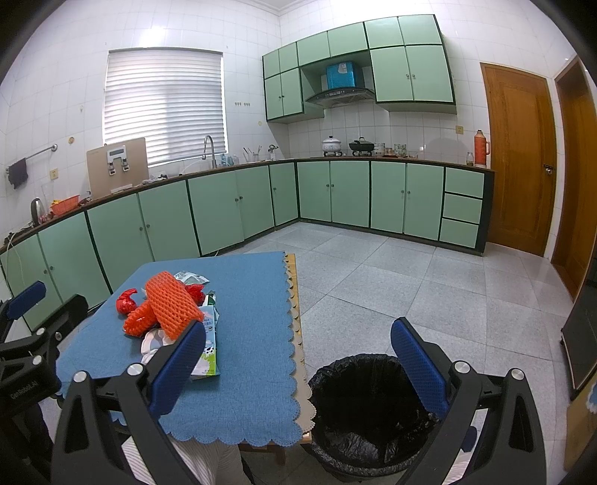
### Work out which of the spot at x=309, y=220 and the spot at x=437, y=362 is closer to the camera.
The spot at x=437, y=362

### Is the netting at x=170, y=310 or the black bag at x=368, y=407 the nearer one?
The netting

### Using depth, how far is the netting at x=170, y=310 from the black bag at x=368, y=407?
Approx. 1.9 feet

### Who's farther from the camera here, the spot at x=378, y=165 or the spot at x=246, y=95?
The spot at x=246, y=95

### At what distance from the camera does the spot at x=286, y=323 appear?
Approx. 1.3 feet

